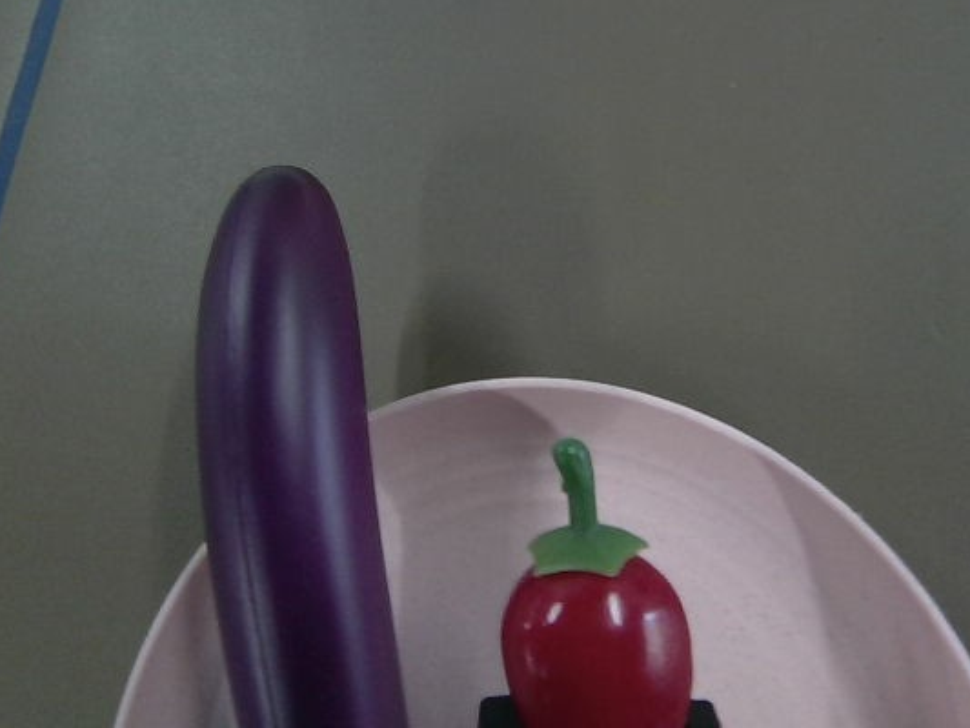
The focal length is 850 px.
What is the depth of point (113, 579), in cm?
27.1
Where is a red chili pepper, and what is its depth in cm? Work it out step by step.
Position in the image: (597, 650)
Opposite edges: (519, 583), (668, 583)
Size in the image = 668 - 519 = 149 px
Physical size ≈ 2.5 cm
Distance from the camera = focal length × physical size / size in the image = 850 × 2.5 / 149 = 14.3 cm
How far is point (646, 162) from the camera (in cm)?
27.3
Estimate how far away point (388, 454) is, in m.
0.237
